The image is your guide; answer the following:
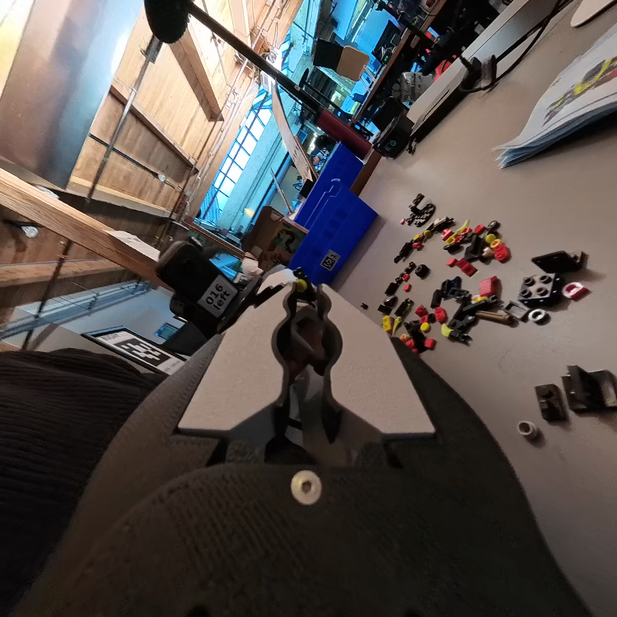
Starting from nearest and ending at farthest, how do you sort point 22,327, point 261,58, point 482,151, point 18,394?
point 18,394 → point 482,151 → point 261,58 → point 22,327

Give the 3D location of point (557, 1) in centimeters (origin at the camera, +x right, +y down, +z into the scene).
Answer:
(29.7, -36.6, 30.9)

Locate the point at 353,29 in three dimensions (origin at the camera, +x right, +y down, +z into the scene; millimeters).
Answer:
(837, -5178, 4797)

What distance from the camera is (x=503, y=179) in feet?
0.77

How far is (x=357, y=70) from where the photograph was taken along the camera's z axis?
233.0cm

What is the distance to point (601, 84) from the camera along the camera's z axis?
0.540 feet

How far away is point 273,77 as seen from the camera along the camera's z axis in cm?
141.9

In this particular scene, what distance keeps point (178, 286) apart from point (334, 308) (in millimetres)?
197

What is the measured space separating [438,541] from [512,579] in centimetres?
1.0

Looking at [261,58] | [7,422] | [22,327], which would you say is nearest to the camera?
[7,422]

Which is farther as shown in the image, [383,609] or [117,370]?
[117,370]

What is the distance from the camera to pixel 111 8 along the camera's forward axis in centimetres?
188.7

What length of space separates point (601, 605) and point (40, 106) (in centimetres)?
306.8

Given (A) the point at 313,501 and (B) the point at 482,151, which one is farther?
(B) the point at 482,151

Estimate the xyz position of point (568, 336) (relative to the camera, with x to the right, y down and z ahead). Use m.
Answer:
(0.131, 0.014, 0.131)

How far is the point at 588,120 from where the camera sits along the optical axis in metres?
0.17

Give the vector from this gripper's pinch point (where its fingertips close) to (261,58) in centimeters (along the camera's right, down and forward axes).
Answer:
(-25.6, -133.4, 124.5)

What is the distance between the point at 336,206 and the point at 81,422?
0.49 meters

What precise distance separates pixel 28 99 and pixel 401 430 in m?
2.98

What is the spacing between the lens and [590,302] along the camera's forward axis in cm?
13.0

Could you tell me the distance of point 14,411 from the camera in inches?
8.66

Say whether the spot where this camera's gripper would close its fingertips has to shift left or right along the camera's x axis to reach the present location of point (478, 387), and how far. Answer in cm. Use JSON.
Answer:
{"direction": "right", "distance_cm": 10.4}

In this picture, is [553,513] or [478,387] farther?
[478,387]

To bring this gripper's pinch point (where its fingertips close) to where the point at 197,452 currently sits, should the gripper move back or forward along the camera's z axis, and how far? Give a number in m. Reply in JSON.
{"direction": "back", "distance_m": 0.094}

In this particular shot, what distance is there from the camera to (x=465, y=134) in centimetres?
35.2

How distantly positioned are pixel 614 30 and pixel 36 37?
9.626 feet

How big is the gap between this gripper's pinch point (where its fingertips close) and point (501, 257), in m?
0.15
